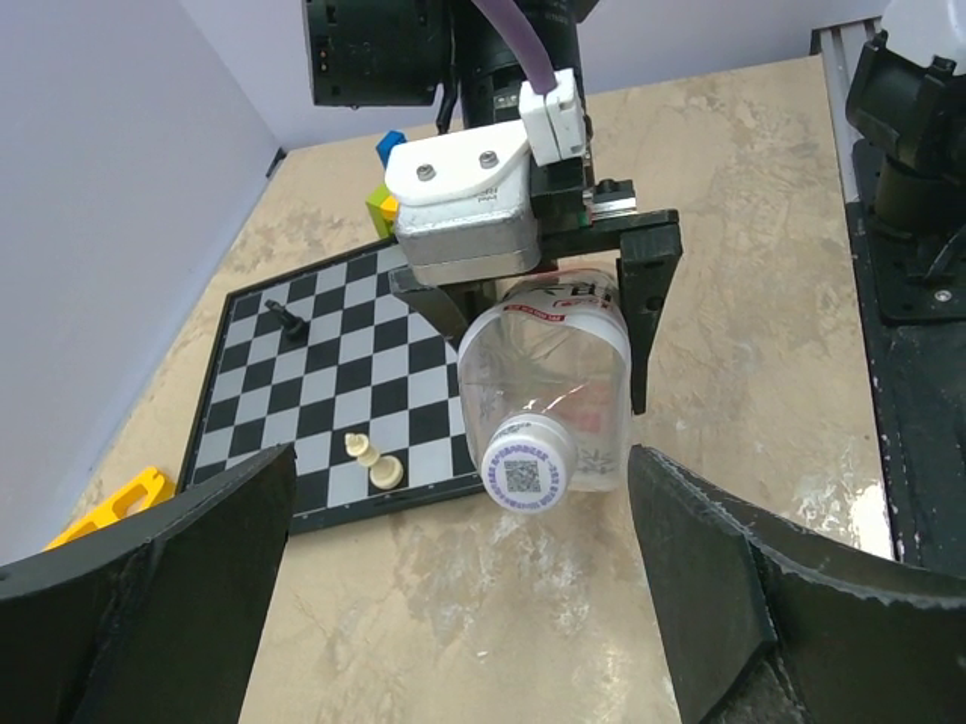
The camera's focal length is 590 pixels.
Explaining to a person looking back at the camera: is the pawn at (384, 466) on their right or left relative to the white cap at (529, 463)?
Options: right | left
right

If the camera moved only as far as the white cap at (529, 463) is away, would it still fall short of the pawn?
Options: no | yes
yes

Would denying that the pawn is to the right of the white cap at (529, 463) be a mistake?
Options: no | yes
no

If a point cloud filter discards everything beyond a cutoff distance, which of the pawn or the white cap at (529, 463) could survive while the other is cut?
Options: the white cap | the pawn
the white cap

